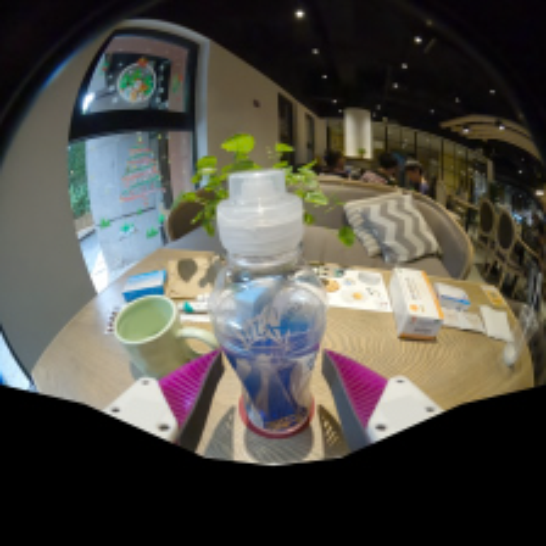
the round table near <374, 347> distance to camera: 29 cm
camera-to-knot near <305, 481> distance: not found
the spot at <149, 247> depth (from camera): 129 cm
